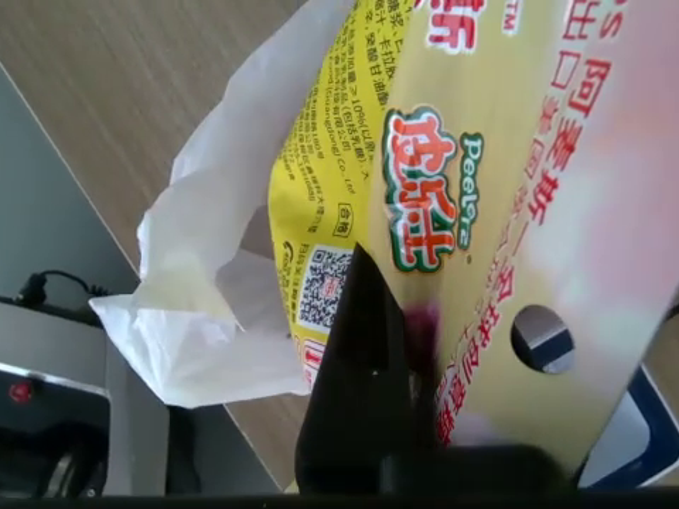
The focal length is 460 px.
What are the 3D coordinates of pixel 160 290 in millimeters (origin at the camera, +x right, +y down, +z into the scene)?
(-58, 12, 154)

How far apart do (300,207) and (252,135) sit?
117mm

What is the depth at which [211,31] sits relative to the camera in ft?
0.950

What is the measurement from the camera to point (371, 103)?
100 mm

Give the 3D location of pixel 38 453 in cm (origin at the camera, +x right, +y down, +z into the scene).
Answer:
(-46.4, 30.9, 73.7)

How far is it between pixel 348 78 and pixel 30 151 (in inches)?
41.44

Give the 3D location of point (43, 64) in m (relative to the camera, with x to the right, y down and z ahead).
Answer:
(-0.177, -0.114, 0.283)

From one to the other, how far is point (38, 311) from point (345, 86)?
0.801 meters

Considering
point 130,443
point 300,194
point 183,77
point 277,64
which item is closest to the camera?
point 300,194

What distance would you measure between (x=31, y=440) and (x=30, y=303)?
0.214 meters

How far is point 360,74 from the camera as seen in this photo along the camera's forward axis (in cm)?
10.2

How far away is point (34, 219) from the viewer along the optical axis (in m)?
0.932

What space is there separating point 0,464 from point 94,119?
70.9cm

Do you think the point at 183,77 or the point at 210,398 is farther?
the point at 183,77

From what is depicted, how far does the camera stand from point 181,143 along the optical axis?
282 millimetres

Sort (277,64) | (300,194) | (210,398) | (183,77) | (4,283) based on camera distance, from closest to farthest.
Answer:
(300,194), (210,398), (277,64), (183,77), (4,283)

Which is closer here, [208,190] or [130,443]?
[208,190]

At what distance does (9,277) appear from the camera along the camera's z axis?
36.27 inches

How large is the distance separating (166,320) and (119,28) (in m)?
0.218

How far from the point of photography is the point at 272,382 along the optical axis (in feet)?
0.637

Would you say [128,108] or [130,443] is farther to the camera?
[130,443]

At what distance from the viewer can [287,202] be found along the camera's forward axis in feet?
0.395

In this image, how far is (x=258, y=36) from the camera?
0.954ft
